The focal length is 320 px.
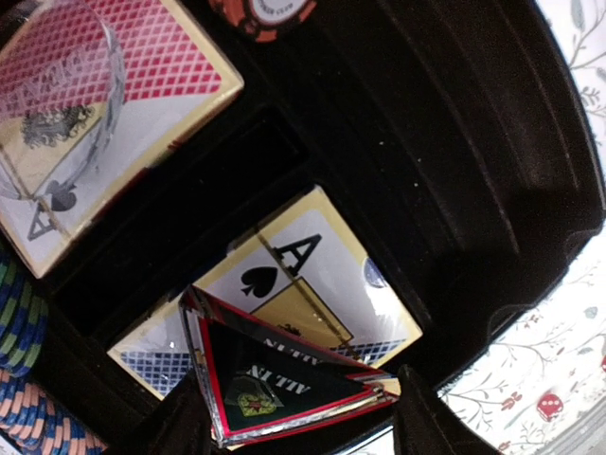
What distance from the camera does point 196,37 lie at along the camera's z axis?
0.073 m

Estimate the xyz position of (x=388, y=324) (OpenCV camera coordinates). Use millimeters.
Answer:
(29, 33, 100)

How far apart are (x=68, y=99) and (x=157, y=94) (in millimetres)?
27

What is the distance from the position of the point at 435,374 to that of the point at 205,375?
0.245 feet

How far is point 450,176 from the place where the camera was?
0.100 metres

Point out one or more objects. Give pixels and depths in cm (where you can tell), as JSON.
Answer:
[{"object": "red card deck", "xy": [124, 95], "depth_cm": 7.3}, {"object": "chip rows", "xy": [19, 332]}, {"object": "blue card deck", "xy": [312, 285], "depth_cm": 9.3}]

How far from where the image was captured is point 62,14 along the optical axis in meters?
0.062

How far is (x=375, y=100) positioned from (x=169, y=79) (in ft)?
0.202

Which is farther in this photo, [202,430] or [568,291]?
[568,291]

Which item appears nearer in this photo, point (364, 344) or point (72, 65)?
point (72, 65)

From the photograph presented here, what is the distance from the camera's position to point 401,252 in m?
0.108

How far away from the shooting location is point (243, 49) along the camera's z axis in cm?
7.8

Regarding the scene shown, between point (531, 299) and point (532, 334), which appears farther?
point (532, 334)

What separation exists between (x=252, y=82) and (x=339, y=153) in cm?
3.5

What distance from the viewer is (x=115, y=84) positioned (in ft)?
0.236

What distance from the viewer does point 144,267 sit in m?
0.091

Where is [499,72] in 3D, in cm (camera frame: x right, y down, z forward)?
(7.5, -5.6, 9.6)

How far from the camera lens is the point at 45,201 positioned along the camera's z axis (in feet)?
0.249
